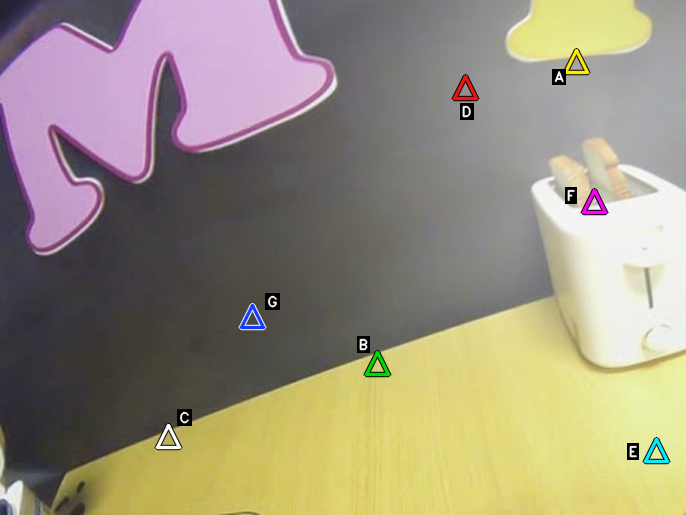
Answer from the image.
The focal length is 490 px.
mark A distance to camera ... 16.8 inches
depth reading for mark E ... 10.6 inches
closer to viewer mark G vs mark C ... mark G
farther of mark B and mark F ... mark B
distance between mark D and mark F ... 7.1 inches
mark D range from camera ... 17.2 inches
